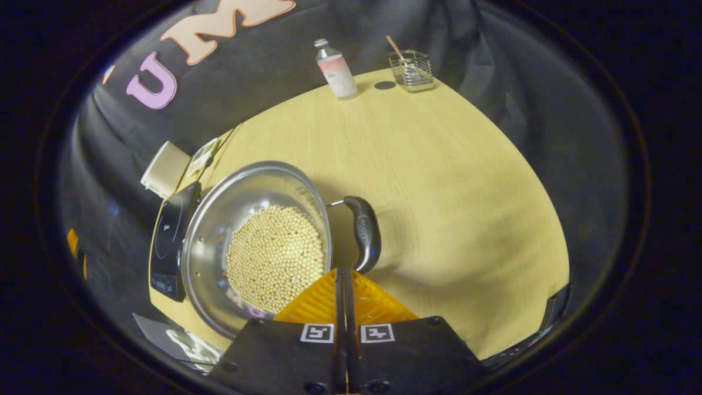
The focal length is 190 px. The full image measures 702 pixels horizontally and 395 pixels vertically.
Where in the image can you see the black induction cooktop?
(170, 239)

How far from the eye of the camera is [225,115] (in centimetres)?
50.6

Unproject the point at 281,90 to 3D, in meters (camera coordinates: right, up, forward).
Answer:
(-0.217, 0.389, 0.480)

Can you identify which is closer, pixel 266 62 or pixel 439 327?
pixel 439 327

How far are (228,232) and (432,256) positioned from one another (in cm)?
31.8

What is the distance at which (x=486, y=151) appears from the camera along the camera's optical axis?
0.727 feet

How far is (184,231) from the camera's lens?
29.4 cm

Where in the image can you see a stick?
(395, 48)

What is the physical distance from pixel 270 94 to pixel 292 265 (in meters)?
0.58

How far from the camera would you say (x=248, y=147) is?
1.437 feet

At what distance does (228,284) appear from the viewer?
0.23 metres

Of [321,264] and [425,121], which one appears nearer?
[321,264]

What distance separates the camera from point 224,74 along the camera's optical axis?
0.35 meters

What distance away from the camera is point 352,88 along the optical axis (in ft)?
1.23

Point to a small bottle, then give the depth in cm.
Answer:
(334,69), 31.7 cm

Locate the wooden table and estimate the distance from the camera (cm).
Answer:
(437, 174), 23.2 cm

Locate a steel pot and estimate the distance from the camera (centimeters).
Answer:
[225,207], 26.8 centimeters

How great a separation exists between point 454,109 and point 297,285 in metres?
0.42

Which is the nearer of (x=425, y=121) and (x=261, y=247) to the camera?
(x=261, y=247)

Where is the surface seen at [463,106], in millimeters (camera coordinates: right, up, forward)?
(223, 200, 279)

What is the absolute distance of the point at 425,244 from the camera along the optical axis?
19.4 centimetres

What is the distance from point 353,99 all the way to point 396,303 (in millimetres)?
454
